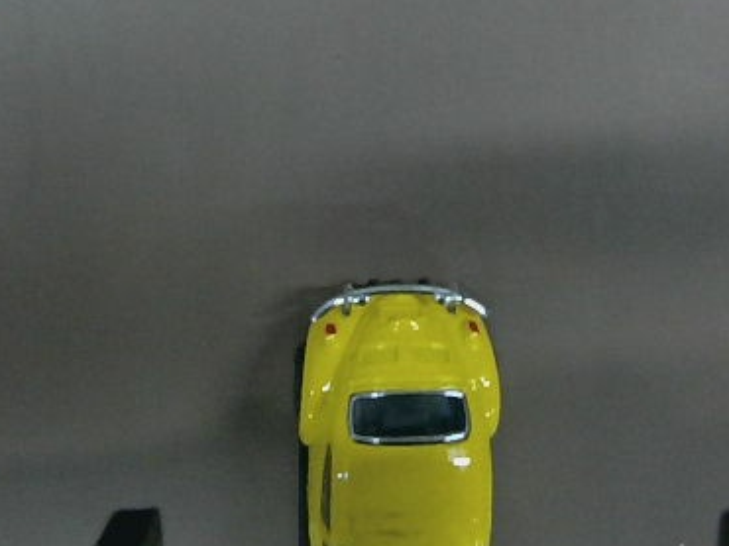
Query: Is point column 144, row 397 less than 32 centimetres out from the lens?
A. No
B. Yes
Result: B
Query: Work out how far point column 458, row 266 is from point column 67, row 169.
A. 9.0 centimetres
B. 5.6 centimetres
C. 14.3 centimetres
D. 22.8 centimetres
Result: A
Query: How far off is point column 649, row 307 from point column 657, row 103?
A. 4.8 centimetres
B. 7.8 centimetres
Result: A
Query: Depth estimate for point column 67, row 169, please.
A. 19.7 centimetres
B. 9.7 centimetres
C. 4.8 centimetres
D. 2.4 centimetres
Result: A
